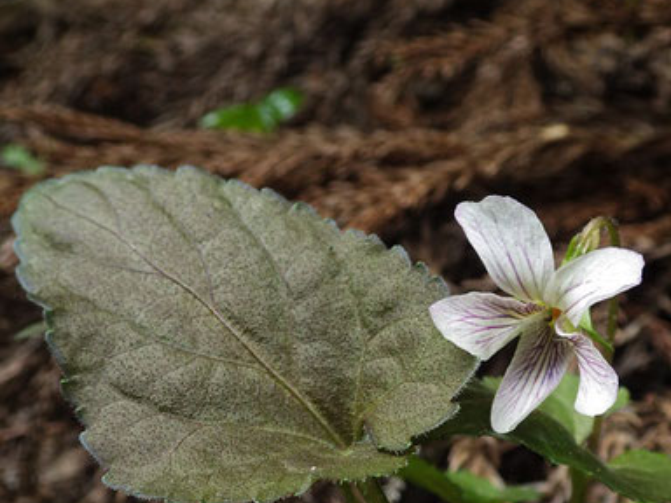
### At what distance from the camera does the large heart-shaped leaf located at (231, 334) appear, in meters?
0.170

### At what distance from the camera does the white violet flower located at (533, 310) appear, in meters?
0.168

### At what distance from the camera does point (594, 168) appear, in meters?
0.281

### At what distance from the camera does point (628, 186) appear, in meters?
0.270

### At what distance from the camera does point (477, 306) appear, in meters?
0.161

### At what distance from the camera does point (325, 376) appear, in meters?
0.169

